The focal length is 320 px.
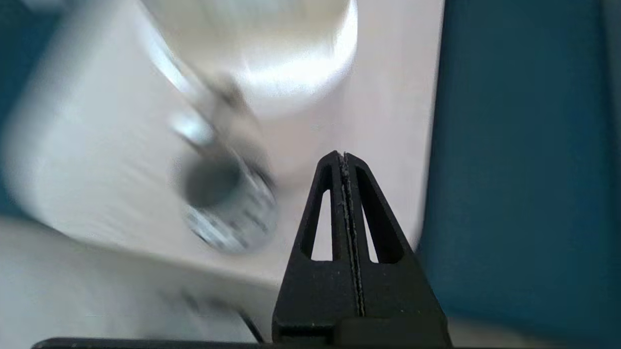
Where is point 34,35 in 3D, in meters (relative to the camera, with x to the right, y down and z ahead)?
(-0.806, -0.406, 0.938)

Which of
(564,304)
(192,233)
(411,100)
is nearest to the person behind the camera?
(192,233)

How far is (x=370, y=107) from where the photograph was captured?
57.8 centimetres

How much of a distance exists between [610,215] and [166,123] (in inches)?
43.18

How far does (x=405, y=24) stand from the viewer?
2.116 feet

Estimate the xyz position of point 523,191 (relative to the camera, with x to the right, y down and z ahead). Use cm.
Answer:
(56.6, 4.6, 85.0)

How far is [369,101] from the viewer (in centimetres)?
58.3

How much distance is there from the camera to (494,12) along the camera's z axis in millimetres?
1057

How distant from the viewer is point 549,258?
0.79 m

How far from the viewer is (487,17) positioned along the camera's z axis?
1049 mm

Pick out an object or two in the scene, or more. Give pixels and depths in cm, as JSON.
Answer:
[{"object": "cup", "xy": [212, 184], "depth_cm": 35.6}]

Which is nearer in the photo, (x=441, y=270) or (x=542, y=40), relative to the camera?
(x=441, y=270)

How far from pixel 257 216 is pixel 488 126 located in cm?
78.3

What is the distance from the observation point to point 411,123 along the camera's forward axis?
1.869 feet

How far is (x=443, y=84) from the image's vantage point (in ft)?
3.12

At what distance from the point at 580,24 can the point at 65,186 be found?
1.47 m

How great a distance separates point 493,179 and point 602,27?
699 mm

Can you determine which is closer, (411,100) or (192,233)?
(192,233)
